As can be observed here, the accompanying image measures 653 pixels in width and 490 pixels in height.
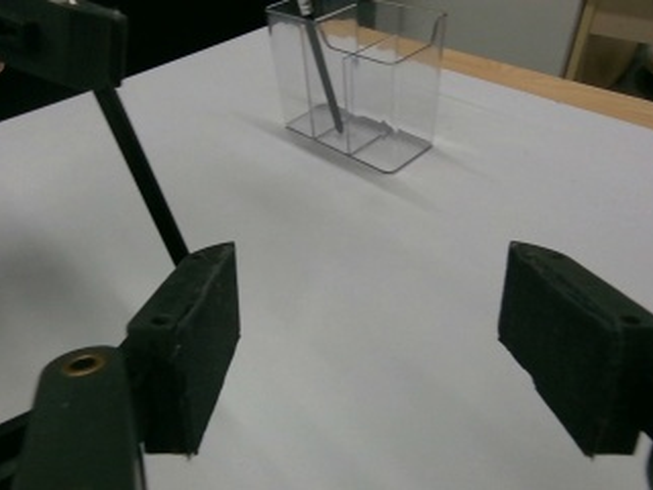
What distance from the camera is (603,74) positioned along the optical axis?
154.0 cm

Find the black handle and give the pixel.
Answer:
(139, 170)

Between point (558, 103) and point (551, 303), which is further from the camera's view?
point (558, 103)

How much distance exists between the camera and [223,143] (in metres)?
0.391

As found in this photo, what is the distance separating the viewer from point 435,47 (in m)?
0.298

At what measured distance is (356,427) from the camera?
200mm

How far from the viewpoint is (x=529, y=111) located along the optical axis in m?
0.392

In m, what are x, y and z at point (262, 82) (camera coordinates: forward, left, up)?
(0.482, 0.070, 0.177)

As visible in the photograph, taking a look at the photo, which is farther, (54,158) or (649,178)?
(54,158)

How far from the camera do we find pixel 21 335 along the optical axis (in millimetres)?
253

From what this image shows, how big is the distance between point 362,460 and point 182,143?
12.25 inches

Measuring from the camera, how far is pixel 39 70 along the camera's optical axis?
0.464ft

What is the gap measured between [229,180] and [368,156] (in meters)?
0.110

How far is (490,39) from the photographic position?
1448 millimetres

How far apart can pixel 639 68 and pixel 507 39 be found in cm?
70.2

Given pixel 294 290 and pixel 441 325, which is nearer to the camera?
pixel 441 325

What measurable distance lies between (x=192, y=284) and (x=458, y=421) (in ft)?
0.529

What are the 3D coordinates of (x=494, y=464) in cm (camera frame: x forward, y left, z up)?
(18.4, -7.1, -9.2)
